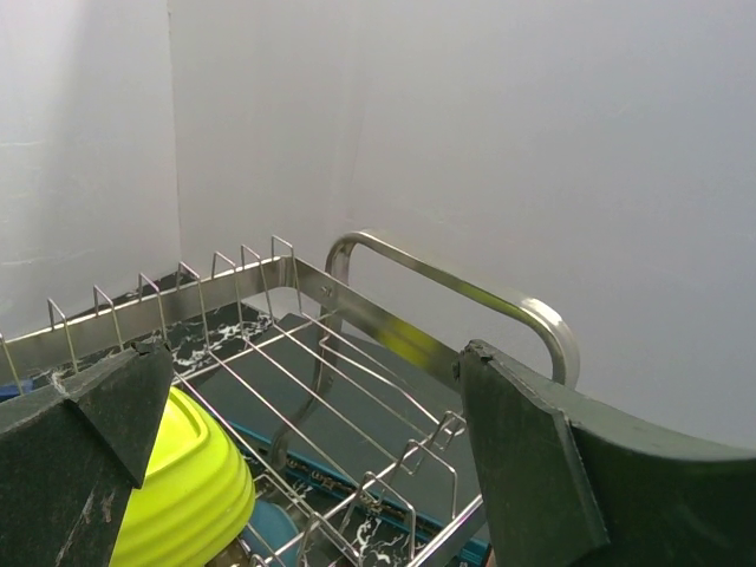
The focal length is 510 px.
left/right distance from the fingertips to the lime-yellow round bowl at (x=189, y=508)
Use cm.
Left: 5.6 cm

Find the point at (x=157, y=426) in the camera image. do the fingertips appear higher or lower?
Higher

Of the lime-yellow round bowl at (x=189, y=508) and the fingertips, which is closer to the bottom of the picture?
The lime-yellow round bowl at (x=189, y=508)

